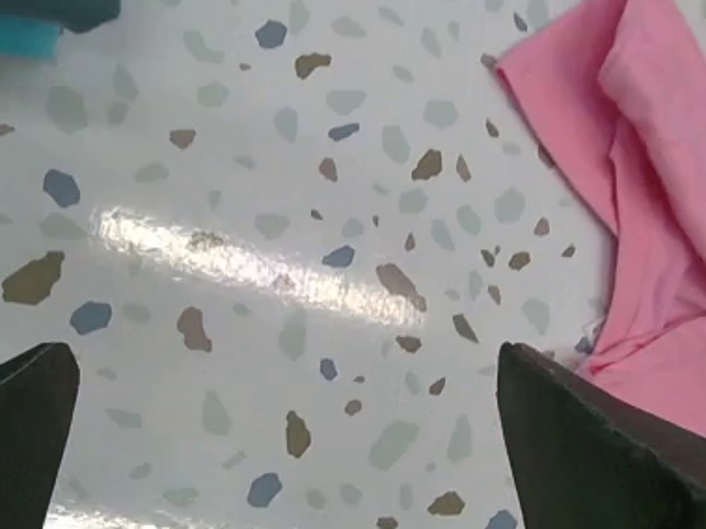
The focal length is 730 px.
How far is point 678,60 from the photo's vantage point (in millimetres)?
394

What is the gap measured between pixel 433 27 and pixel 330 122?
78 millimetres

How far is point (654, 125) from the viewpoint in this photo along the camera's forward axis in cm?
36.5

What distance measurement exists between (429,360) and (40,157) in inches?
7.43

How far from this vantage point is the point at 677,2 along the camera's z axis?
1.416ft

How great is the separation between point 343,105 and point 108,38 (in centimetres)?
10.6

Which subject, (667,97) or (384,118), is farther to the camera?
(667,97)

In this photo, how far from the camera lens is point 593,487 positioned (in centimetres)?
10.1

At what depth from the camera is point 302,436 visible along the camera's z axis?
30.8 cm

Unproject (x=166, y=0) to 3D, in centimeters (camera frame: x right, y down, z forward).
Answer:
(-7.8, -11.1, 29.8)

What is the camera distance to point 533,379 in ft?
0.42

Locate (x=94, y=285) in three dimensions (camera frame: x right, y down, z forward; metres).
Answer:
(-0.100, 0.008, 0.277)

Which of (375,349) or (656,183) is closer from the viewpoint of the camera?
(375,349)

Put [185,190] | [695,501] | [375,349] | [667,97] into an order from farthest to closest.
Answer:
1. [667,97]
2. [375,349]
3. [185,190]
4. [695,501]

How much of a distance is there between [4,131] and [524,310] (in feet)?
0.81

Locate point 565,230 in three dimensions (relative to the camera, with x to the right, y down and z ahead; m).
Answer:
(0.109, -0.018, 0.379)

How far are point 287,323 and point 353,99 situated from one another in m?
0.11

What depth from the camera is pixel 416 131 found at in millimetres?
346

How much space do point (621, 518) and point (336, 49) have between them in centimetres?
27.5

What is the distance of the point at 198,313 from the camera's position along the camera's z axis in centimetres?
29.3

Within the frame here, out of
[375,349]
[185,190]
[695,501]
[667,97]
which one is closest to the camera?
[695,501]

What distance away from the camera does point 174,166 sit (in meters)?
0.29

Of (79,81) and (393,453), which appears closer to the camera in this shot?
(79,81)
